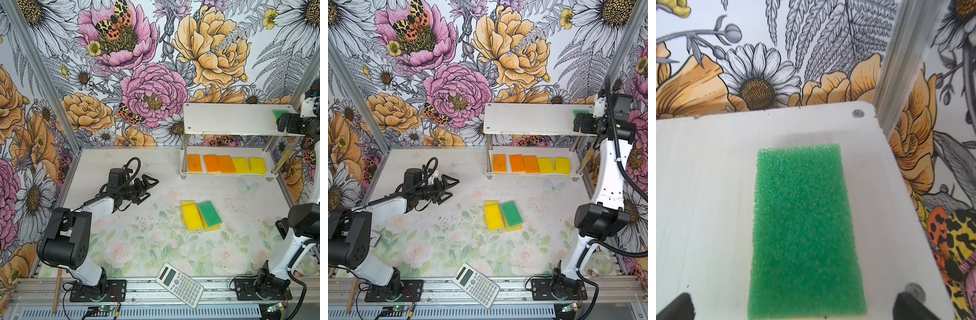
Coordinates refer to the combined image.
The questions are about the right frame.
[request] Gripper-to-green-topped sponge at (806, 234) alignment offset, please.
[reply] Right 7 millimetres and up 4 millimetres.
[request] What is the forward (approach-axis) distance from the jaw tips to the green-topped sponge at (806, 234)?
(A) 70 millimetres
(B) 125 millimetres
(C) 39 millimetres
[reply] C
